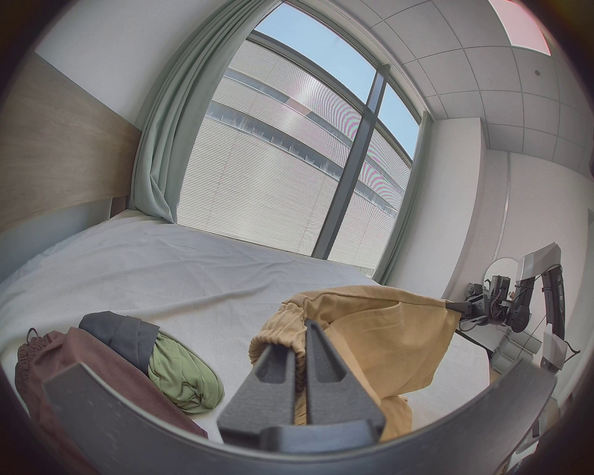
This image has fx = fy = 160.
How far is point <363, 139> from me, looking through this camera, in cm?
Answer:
138.8 cm
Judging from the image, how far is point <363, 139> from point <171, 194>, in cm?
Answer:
171.0 cm
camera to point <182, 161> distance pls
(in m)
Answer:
0.765 m
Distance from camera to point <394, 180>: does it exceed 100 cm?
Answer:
yes
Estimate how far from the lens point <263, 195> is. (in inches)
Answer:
46.7 in
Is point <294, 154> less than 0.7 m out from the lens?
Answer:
no
